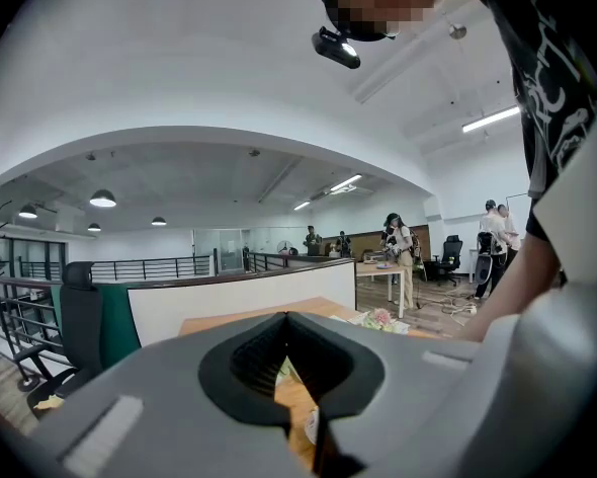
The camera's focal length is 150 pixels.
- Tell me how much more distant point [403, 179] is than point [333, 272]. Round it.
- It's 1.0 m farther away.
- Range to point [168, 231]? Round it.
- Roughly 4.4 m.
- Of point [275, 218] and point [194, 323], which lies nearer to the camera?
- Point [194, 323] is nearer.
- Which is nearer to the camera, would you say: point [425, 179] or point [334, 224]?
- Going with point [425, 179].
